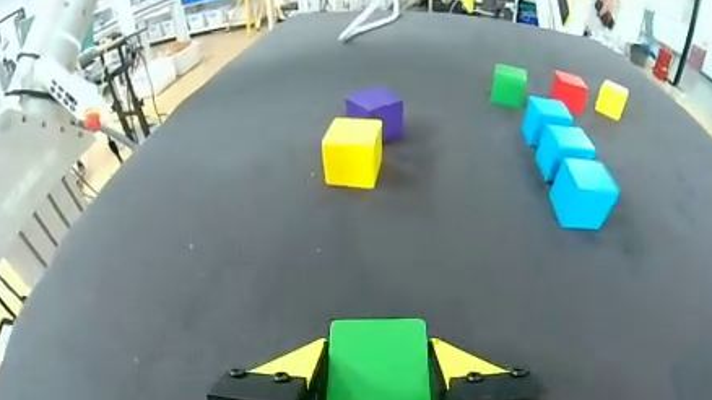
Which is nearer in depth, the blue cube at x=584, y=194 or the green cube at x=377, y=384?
The green cube.
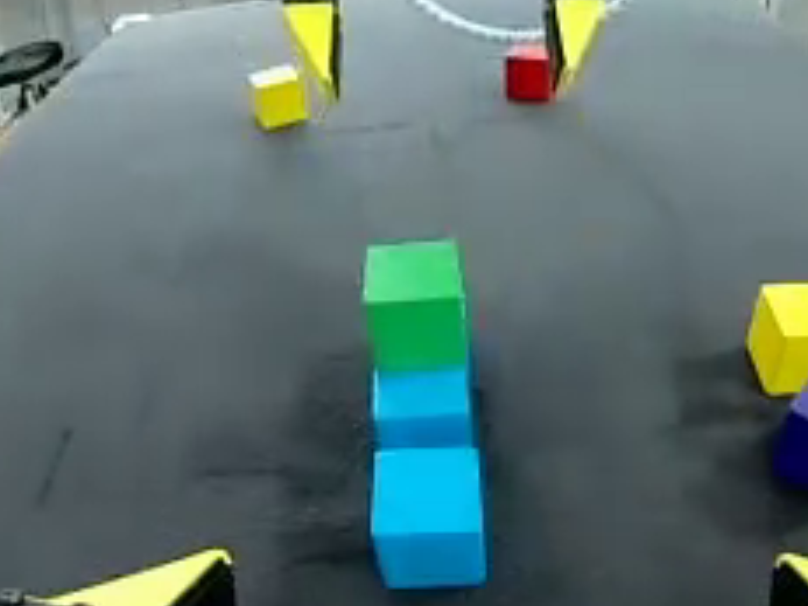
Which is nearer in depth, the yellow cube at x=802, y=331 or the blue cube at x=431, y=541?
The blue cube.
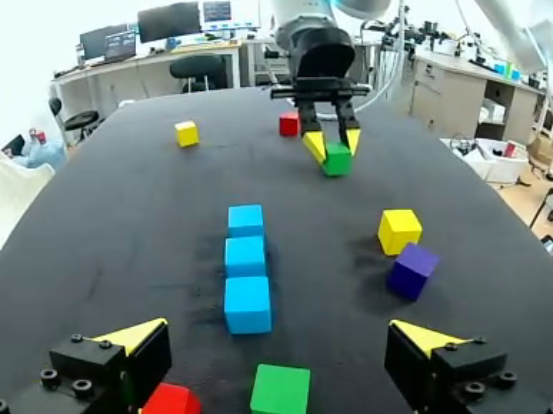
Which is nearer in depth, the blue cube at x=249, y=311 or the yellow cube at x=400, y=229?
The blue cube.
